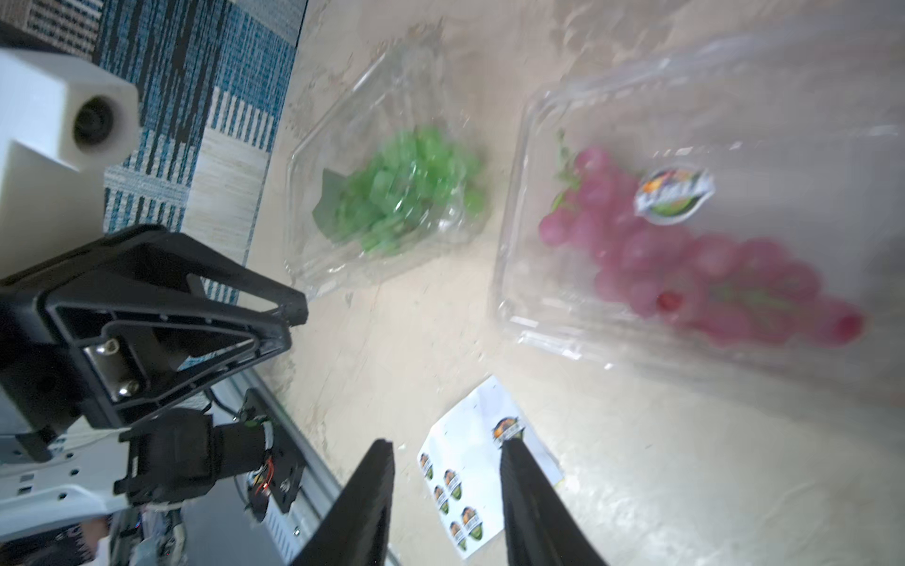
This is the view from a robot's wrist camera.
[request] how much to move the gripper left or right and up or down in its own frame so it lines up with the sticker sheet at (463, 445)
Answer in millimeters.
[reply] Move 11 millimeters right and 130 millimeters down.
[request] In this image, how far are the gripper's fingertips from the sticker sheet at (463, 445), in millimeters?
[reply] The gap is 168 millimeters.
